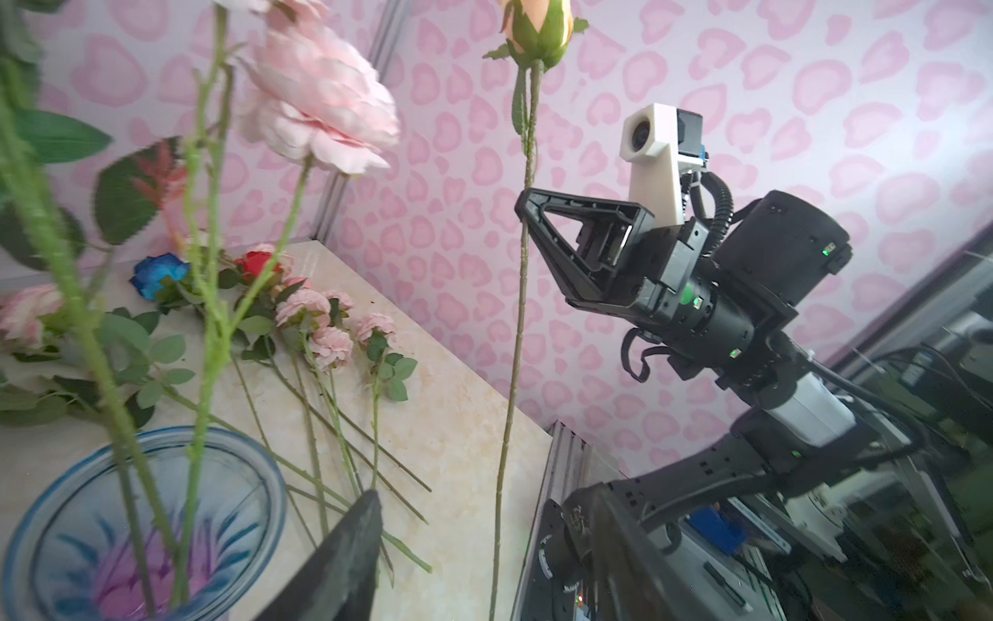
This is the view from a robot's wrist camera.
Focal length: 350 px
Q1. The gripper is over the green stem at <536, 68> and must go to the vase at <74, 548>. Which way across the image should it move, left or right?
A1. left

Q2. If x increases rightward in the image, is the image x of the green stem at <536, 68> minus the image x of the vase at <74, 548> negative or positive?
A2. positive

